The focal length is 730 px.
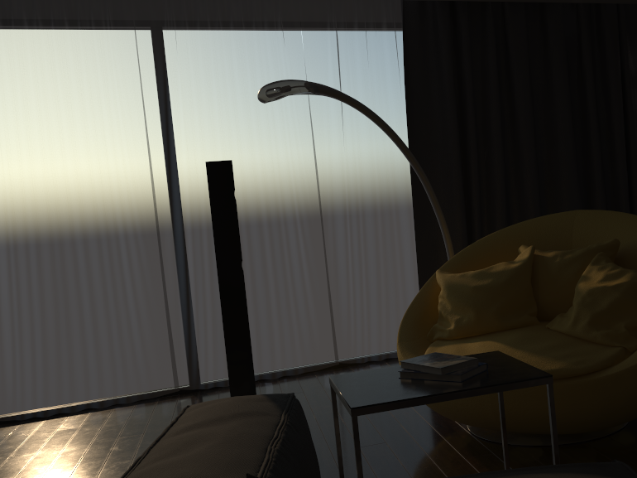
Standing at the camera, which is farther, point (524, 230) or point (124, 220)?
point (124, 220)

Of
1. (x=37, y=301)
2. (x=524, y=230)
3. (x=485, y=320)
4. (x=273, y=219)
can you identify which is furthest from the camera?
(x=273, y=219)

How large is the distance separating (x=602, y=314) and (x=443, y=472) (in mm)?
982

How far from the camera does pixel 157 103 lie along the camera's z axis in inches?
198

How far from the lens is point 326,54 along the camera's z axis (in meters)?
5.31

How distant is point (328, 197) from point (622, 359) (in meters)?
2.79

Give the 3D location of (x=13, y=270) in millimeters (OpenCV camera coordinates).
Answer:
(-1856, 195, 4870)

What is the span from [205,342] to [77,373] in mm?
794

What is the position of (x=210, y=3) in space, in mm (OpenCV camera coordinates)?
(-716, -1596, 5136)

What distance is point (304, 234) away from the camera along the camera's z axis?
5276 mm

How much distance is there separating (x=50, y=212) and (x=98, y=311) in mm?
687

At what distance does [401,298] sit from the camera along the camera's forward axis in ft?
17.8

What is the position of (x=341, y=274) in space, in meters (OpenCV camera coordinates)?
(0.17, 0.26, 5.30)

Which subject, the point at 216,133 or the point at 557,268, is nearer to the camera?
the point at 557,268

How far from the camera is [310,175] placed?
5261mm

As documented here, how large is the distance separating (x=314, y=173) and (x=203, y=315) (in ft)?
4.05

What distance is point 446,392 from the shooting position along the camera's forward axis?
79.3 inches

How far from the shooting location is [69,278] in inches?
194

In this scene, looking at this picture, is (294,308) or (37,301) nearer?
(37,301)

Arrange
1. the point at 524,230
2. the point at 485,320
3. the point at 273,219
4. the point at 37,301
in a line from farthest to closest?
the point at 273,219 > the point at 37,301 > the point at 524,230 > the point at 485,320

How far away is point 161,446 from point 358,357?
3.92 m

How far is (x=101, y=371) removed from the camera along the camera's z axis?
4.94m

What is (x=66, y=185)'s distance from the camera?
4970mm
